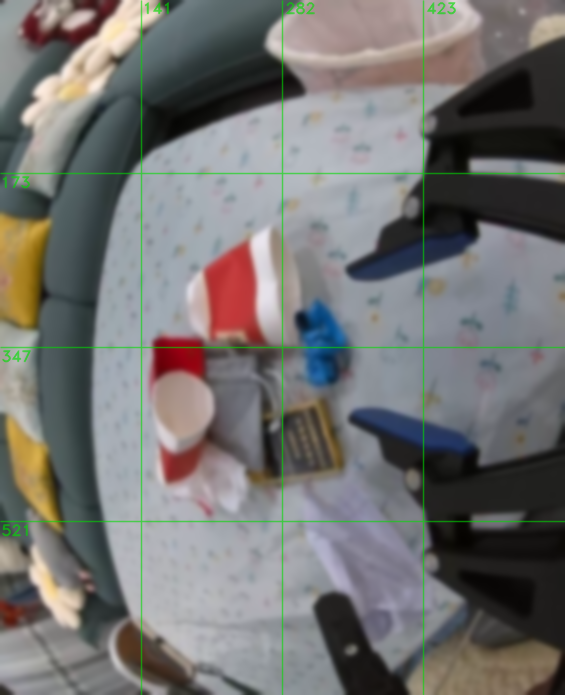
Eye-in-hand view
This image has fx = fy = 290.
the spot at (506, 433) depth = 147 mm
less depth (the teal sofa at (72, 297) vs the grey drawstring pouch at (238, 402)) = the grey drawstring pouch
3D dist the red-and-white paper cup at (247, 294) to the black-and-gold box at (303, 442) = 117 mm
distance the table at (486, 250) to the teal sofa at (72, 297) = 916 mm
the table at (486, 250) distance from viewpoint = 153 mm
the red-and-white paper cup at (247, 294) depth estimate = 211 mm
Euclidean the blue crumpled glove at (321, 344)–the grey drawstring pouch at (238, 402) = 88 mm
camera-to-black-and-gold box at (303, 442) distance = 213 mm
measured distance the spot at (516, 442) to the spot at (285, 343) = 179 mm
